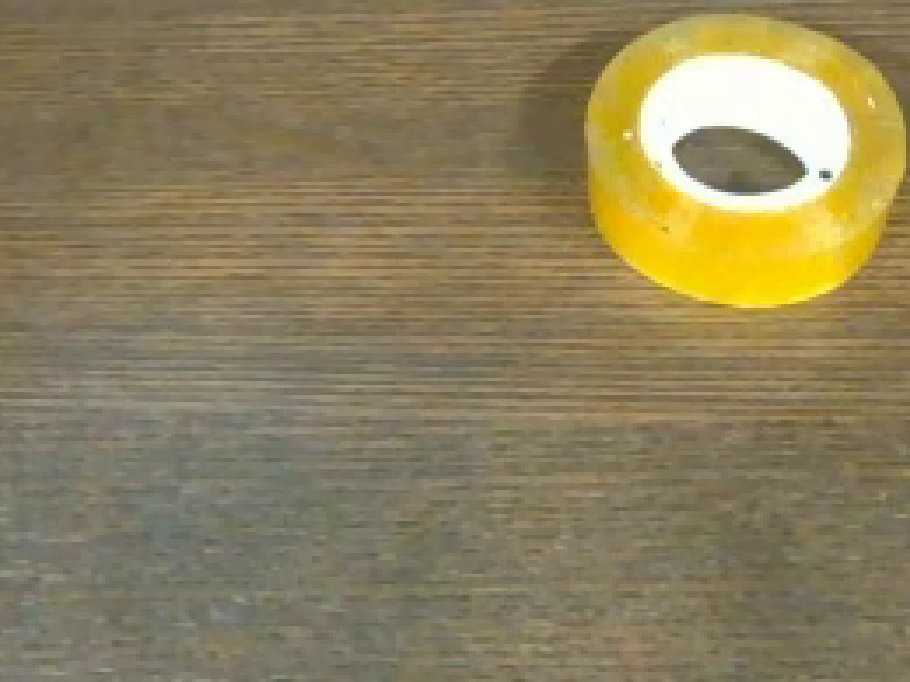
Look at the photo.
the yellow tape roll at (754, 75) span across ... 2 in
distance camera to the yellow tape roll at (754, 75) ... 8 in
